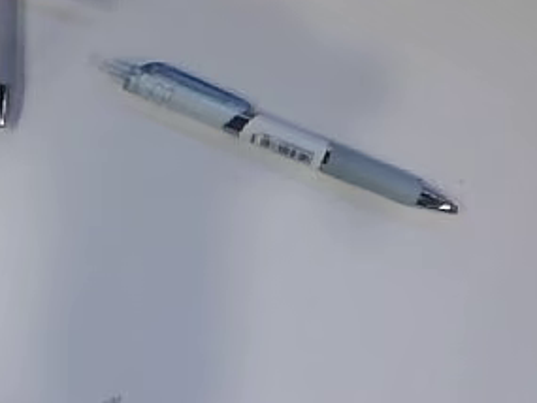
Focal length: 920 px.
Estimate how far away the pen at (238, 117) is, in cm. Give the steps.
Real span ≈ 14.9 cm
Edge pixels: (108, 60), (455, 212)
Span in the image = √((455 − 108)² + (212 − 60)²) = 379 px
Distance = focal length × real span / span in the image = 920 × 14.9 / 379 = 36.2 cm
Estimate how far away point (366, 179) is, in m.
0.356
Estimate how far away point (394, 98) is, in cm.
36.6
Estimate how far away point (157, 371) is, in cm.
36.3
